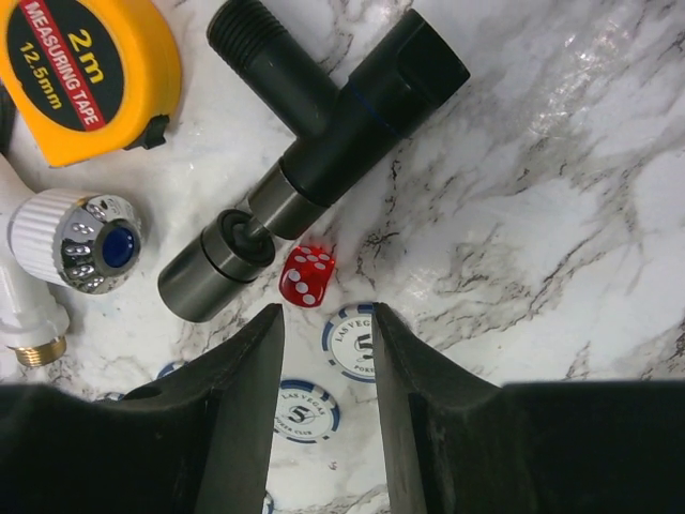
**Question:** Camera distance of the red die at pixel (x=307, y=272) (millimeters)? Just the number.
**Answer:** 155

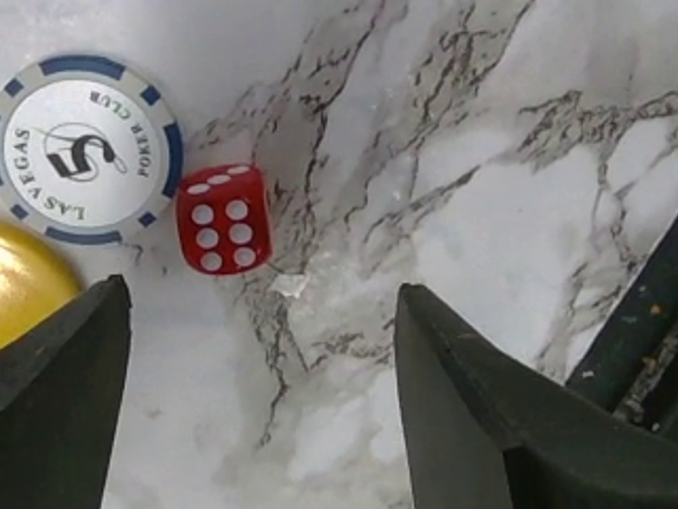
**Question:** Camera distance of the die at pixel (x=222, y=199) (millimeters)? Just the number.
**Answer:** 159

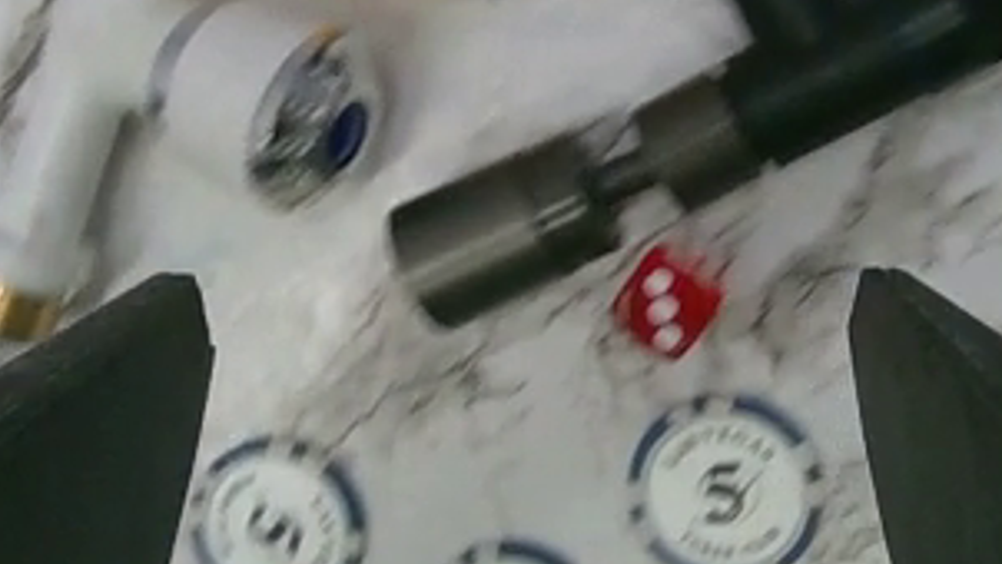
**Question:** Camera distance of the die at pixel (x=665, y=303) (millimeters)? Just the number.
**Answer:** 253

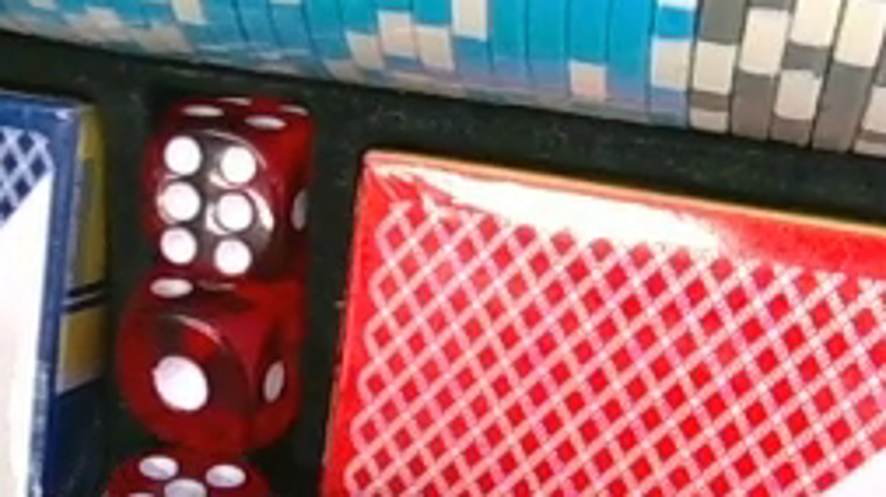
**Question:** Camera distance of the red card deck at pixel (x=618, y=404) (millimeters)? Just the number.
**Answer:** 133

